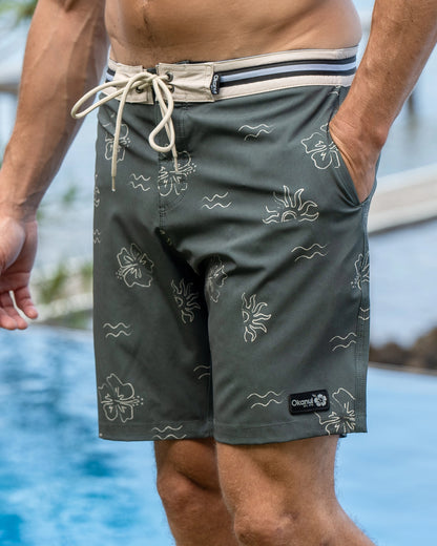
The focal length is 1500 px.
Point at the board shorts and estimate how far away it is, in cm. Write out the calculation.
Pixel: (229, 253)
Edges: (229, 61), (232, 442)
Apparent size = sqrt((232 - 229)^2 + (442 - 61)^2) = 381 px
Actual size ≈ 49.1 cm
Distance = focal length * actual size / apparent size = 1500 * 49.1 / 381 = 193.3 cm
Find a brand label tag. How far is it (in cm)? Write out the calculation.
Pixel: (309, 402)
Edges: (289, 404), (328, 399)
Apparent size = sqrt((328 - 289)^2 + (404 - 399)^2) = 39 px
Actual size ≈ 5.0 cm
Distance = focal length * actual size / apparent size = 1500 * 5.0 / 39 = 192.3 cm
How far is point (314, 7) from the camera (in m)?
1.914
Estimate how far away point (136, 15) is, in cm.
201.3
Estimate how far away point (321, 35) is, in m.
1.930
